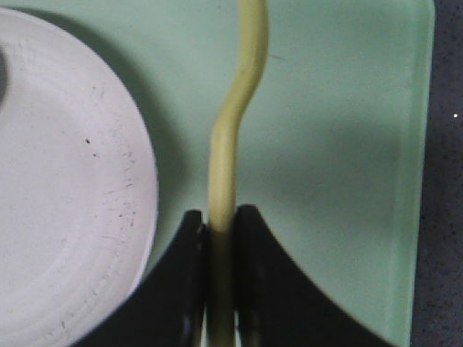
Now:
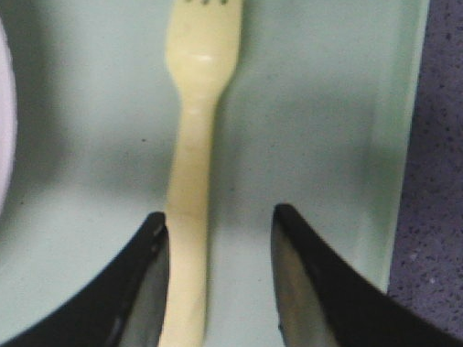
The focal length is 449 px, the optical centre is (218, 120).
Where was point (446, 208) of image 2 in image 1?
[457, 288]
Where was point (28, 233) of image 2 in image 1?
hidden
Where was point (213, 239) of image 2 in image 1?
hidden
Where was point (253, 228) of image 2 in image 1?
hidden
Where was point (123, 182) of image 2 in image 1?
hidden
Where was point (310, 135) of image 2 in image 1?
[347, 227]
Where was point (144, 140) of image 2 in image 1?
hidden
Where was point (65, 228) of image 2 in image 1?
hidden
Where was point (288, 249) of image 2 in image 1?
on the gripper
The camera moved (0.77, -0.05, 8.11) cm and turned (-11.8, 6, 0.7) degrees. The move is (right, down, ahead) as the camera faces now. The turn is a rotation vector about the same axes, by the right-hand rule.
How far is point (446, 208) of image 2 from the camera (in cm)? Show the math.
Match in image 1: (457, 288)
Lens distortion: small
With the camera's turn undone = (457, 288) rotated by (11.8, -6, -0.7) degrees = (391, 181)
Parallax in x = 391 - 446 = -55 px
Pixels from centre = 391 - 218 = 173 px
Depth = (focal length × move right - pixels from centre × move ahead) / parallax = (449 × 0.77 - 173 × 8.11) / (-55) = (345.73 - 1403.03) / (-55) = -1057.3 / (-55) = 19.2 cm
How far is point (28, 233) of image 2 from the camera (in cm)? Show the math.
Match in image 1: hidden, so can't triangulate
Estimated depth ≈ 16.7 cm
